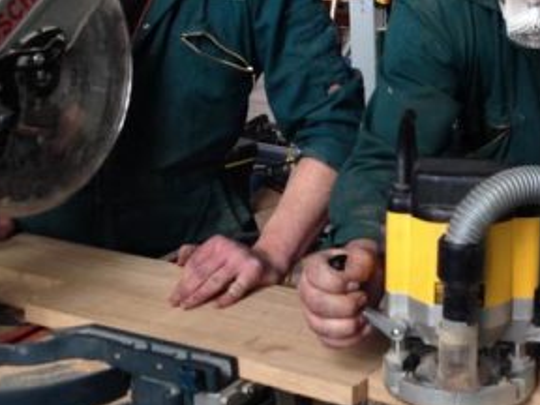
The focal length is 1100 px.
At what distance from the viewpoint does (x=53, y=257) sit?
1.74 m

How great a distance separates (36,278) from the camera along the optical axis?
165cm

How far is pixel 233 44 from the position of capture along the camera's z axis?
1864mm

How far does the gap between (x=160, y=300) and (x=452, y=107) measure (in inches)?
21.2

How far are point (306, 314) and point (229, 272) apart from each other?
199 millimetres

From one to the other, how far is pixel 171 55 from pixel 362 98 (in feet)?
1.07

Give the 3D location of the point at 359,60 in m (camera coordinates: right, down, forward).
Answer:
(0.33, -0.52, 4.03)

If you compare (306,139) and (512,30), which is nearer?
(512,30)

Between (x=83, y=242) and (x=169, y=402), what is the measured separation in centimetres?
75

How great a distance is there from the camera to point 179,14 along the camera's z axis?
5.98 feet

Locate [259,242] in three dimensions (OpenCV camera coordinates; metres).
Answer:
(-0.01, 0.06, 1.71)

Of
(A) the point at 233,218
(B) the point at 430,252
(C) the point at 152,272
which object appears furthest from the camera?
(A) the point at 233,218

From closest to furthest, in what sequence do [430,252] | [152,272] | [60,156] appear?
[430,252] → [60,156] → [152,272]

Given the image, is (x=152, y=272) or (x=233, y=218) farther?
(x=233, y=218)

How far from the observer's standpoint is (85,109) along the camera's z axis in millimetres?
1389

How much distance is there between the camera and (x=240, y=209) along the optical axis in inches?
77.8

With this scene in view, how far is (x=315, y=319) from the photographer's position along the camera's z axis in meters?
1.32

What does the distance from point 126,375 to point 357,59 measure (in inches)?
113

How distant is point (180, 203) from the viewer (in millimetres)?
1919

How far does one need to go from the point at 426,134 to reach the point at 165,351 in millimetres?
602

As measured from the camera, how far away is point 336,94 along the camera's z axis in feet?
5.98

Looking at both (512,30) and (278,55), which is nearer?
(512,30)

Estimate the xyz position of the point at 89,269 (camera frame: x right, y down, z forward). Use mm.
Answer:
(-269, 99, 1688)
